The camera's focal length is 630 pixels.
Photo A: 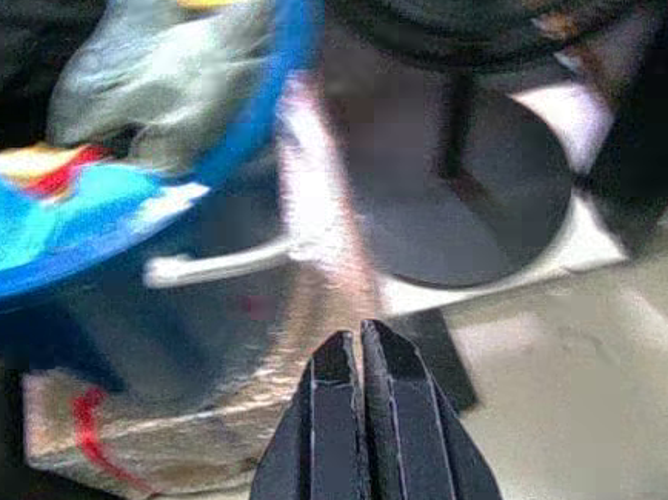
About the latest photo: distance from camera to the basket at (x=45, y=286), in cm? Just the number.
25.2
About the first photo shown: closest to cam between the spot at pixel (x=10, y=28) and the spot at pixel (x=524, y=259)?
spot at pixel (x=10, y=28)
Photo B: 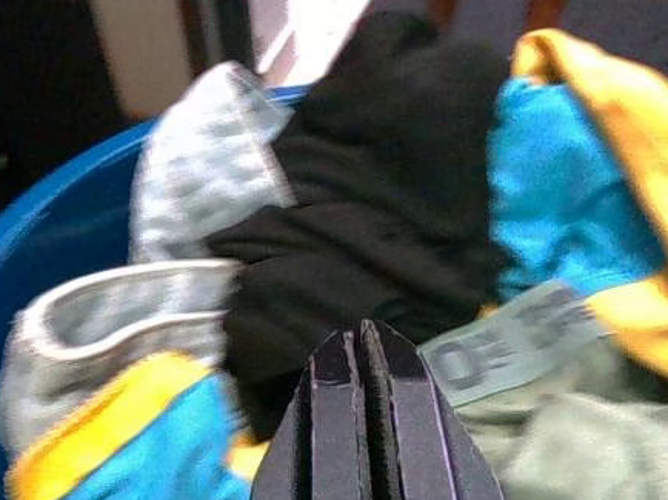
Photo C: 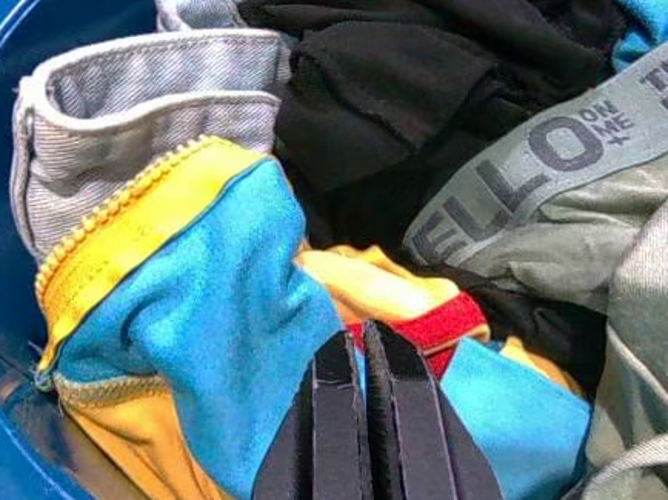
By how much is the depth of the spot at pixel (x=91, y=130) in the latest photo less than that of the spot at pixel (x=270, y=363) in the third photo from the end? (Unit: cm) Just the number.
39.4
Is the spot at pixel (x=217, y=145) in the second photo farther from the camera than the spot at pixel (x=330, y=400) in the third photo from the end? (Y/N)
Y
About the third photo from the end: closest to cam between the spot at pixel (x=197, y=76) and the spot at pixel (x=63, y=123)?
spot at pixel (x=197, y=76)
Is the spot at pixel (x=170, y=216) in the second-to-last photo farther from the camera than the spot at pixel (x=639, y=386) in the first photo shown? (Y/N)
N
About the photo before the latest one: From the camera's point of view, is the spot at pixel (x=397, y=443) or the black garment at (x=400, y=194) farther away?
black garment at (x=400, y=194)
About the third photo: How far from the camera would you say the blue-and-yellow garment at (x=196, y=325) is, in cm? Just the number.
13.9
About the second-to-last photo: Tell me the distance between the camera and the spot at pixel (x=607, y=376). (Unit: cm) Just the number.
23.1
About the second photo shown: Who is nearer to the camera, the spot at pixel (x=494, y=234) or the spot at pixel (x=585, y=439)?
spot at pixel (x=585, y=439)
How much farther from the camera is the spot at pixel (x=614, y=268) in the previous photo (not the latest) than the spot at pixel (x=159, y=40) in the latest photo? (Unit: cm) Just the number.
9.0
